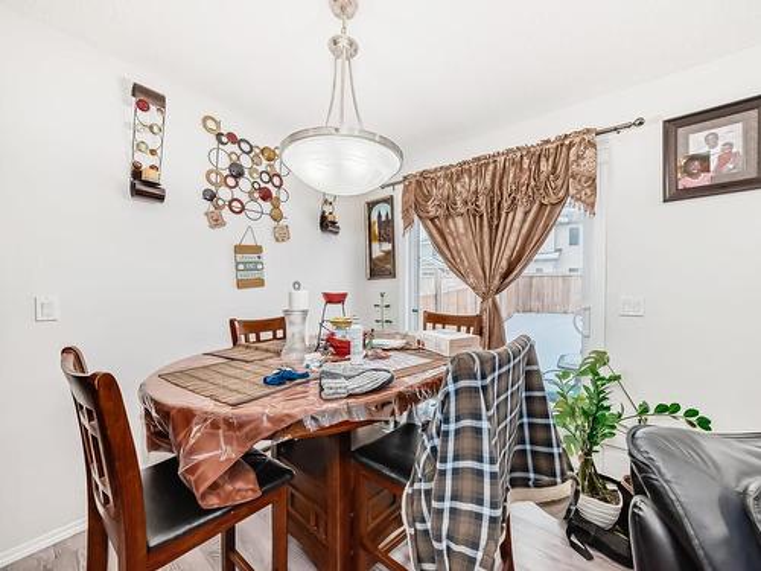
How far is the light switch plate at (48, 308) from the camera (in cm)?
161.4
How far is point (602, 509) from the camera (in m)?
1.530
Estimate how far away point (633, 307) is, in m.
2.012
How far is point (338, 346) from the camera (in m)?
1.585
